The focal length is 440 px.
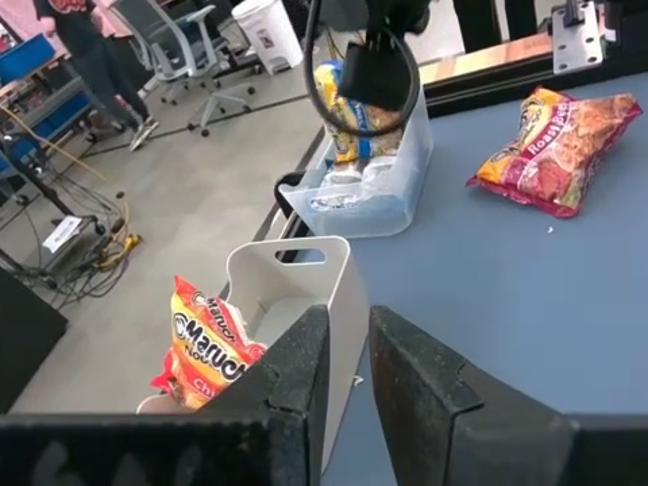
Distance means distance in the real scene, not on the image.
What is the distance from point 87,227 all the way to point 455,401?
349.3cm

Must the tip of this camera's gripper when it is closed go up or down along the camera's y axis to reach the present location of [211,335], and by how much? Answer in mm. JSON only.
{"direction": "down", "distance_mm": 45}

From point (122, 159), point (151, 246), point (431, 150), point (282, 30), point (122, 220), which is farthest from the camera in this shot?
point (122, 159)

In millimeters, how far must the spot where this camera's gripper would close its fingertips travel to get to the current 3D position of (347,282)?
249

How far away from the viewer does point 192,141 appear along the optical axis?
3617 millimetres

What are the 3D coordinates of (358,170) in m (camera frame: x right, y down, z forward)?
(0.041, -0.088, 0.534)

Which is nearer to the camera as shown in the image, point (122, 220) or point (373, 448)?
point (373, 448)

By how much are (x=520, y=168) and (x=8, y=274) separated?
7.833 ft

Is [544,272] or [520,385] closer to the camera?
[520,385]

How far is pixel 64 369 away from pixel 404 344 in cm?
239.4

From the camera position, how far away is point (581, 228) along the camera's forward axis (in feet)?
1.26

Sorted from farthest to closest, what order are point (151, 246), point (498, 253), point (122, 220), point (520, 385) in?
point (122, 220), point (151, 246), point (498, 253), point (520, 385)

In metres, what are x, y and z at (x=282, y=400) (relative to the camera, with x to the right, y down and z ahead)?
(-0.006, 0.022, 0.061)

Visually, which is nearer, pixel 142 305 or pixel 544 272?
pixel 544 272

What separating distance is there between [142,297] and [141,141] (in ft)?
8.12

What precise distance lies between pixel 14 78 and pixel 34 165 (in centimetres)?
106.8

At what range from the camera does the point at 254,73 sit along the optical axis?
418.9 cm

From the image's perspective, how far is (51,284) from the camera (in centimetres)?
269.1

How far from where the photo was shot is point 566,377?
11.87 inches

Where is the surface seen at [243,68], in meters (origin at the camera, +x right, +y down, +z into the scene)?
(-0.749, -1.624, 4.042)

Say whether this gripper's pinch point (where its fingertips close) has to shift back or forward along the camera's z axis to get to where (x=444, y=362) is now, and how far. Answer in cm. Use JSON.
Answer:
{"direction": "back", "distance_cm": 3.5}

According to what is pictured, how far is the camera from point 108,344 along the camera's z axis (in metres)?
2.03

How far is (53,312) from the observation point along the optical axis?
2.24m

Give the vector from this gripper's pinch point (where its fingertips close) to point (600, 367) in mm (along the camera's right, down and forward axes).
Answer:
(179, 64, 187)

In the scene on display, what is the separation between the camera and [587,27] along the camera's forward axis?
1.891 feet

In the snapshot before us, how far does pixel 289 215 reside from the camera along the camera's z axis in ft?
1.90

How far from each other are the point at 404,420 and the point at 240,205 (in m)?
2.48
